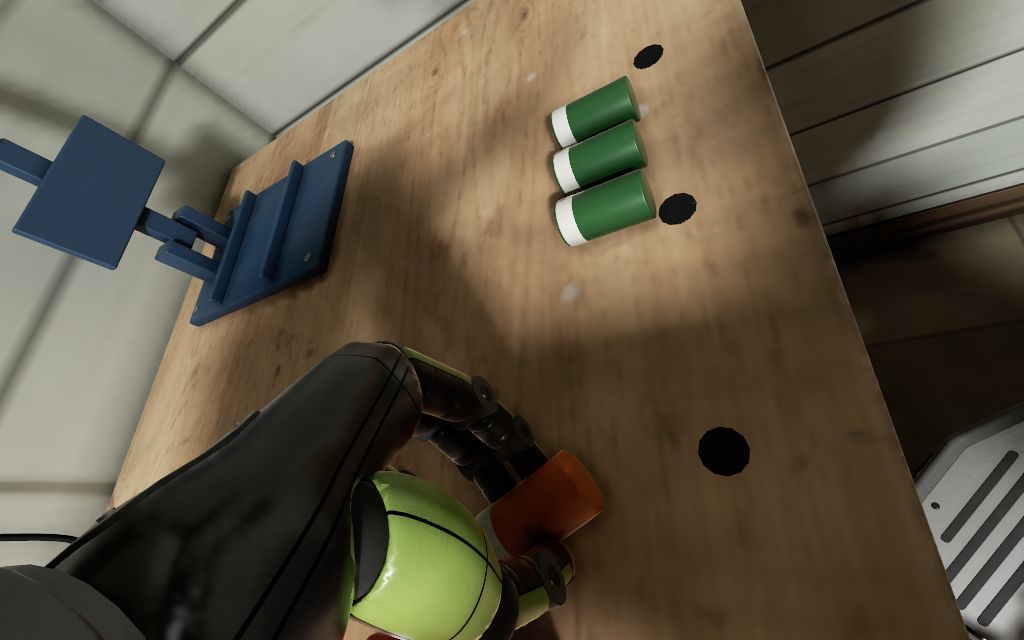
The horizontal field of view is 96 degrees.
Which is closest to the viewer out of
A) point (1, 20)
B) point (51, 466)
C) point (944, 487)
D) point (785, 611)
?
point (785, 611)

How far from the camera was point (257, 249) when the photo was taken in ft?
1.52

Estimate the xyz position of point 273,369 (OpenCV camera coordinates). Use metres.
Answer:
(-0.197, 0.041, 0.383)

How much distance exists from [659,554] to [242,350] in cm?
39.6

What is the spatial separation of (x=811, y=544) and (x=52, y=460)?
593 mm

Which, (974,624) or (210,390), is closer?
(210,390)

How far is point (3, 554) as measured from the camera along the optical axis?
38.9 centimetres

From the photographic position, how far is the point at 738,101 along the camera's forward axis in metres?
0.24

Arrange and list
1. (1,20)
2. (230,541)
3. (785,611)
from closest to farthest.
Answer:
1. (230,541)
2. (785,611)
3. (1,20)

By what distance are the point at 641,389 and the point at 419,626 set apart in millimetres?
141

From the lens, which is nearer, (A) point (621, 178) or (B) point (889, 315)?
(A) point (621, 178)

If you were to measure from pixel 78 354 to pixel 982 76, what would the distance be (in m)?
1.13

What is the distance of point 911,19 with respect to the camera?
0.56m

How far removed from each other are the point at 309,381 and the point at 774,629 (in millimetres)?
166

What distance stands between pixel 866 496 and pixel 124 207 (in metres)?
0.57

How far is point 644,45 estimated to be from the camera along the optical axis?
294 millimetres

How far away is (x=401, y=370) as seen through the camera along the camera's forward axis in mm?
130

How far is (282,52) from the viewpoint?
601 mm

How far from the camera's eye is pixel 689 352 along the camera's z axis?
203 millimetres

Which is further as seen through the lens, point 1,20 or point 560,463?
point 1,20

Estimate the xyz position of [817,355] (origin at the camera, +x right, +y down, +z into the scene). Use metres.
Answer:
(0.116, 0.014, 0.176)

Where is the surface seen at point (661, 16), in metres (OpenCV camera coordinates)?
(0.095, -0.194, 0.296)

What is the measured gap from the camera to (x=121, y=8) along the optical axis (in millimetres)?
554
